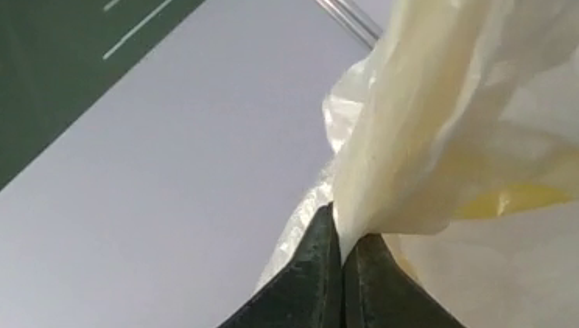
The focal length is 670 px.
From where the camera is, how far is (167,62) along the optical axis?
95.7cm

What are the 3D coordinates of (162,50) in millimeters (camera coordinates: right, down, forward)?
(-175, -160, 956)

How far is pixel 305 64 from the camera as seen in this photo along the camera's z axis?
101.0 cm

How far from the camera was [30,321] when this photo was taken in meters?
0.879

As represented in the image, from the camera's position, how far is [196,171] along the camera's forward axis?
37.32 inches

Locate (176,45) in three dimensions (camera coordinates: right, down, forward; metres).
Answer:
(-0.157, -0.168, 0.963)

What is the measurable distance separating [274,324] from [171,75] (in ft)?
2.951

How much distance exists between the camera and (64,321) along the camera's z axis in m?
0.888

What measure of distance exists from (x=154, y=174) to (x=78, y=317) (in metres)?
0.206

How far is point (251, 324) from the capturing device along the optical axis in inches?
3.29

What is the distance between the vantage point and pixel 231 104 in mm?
972

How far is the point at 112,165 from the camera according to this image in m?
0.921

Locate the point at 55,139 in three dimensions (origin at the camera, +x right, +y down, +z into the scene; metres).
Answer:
(-0.303, -0.034, 0.907)

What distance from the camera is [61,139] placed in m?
0.908
